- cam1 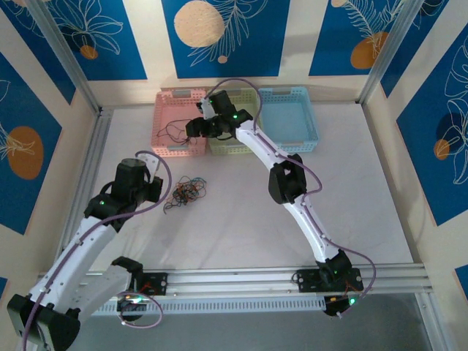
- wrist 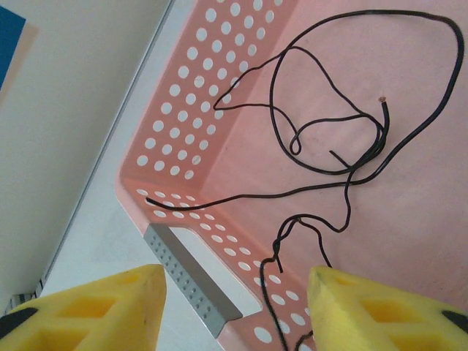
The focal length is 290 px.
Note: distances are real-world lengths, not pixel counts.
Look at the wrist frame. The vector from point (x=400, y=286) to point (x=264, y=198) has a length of 105mm.
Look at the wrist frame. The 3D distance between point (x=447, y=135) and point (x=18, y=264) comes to 675mm.
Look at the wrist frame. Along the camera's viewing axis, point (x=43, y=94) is 436mm out.
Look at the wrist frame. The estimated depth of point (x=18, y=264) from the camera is 539mm.
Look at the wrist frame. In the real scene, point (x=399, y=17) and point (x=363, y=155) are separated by 93mm, point to point.
